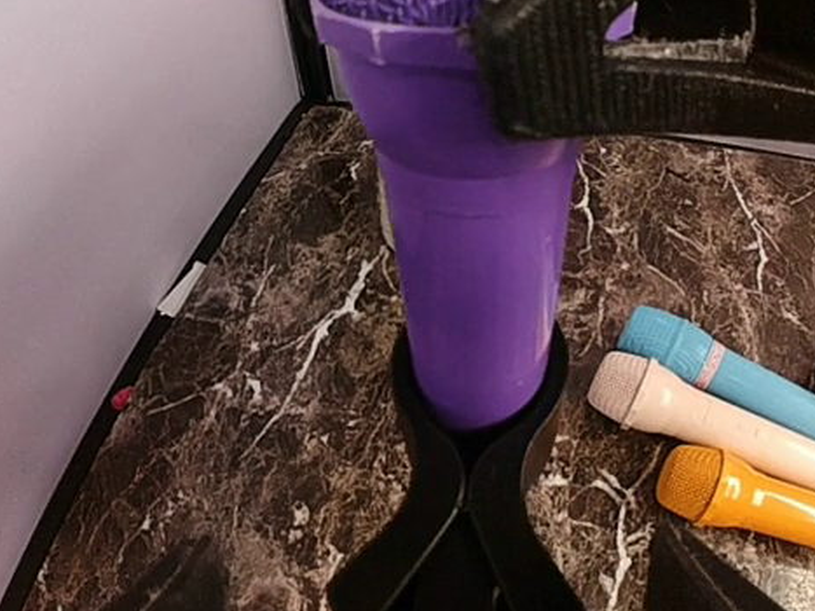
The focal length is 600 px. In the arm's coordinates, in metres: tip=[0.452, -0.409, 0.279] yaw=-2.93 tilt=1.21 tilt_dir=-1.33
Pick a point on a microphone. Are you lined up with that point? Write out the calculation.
Microphone: at (472, 199)
Spot straight below the gripper: (446, 604)
Gap right in the image ≈ 0.009 m
Gap up in the image ≈ 0.043 m
Image right, in the arm's axes = (cos(yaw), sin(yaw)) = (cos(-2.93), sin(-2.93)) = (-0.978, -0.210)
Image up, in the arm's axes = (-sin(yaw), cos(yaw)) = (0.210, -0.978)
Move = gap right × image right + gap up × image up = 0.009 × (-0.978, -0.210) + 0.043 × (0.210, -0.978) = (0.000, -0.044) m
Goal = tip + move = (0.452, -0.409) + (0.000, -0.044) = (0.452, -0.453) m
Length of the move = √(0.000² + (-0.044)²) = 0.044 m
Lined up (within 0.02 m)? 0.044 ≥ 0.02, so no
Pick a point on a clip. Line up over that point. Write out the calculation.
Clip: at (472, 514)
Spot straight below the gripper: (446, 604)
Gap right in the image ≈ 0.006 m
Gap up in the image ≈ 0.018 m
Image right, in the arm's axes = (cos(yaw), sin(yaw)) = (cos(-2.93), sin(-2.93)) = (-0.978, -0.210)
Image up, in the arm's axes = (-sin(yaw), cos(yaw)) = (0.210, -0.978)
Move = gap right × image right + gap up × image up = 0.006 × (-0.978, -0.210) + 0.018 × (0.210, -0.978) = (-0.002, -0.019) m
Goal = tip + move = (0.452, -0.409) + (-0.002, -0.019) = (0.450, -0.428) m
Length of the move = √((-0.002)² + (-0.019)²) = 0.019 m
Lined up before the move (within 0.02 m)? 0.019 < 0.02, so yes
